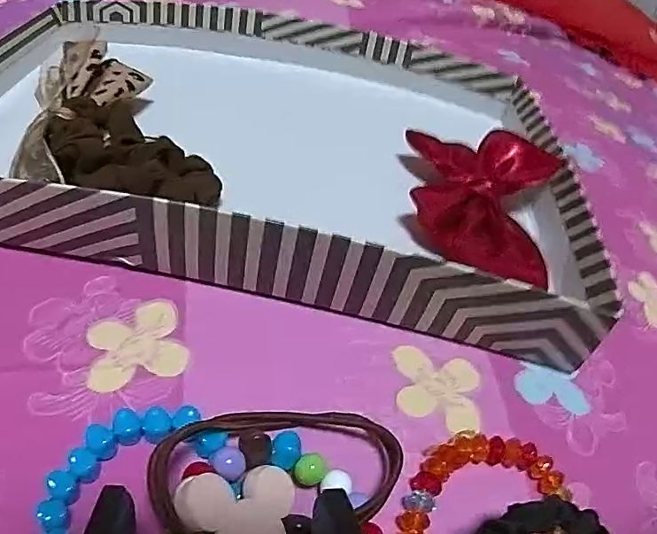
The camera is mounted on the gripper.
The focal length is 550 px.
- farther of the point at 319,181 and the point at 637,522: the point at 319,181
- farther of the point at 476,65 and the point at 83,198: the point at 476,65
- the point at 525,460 depth estimate: 17.2 centimeters
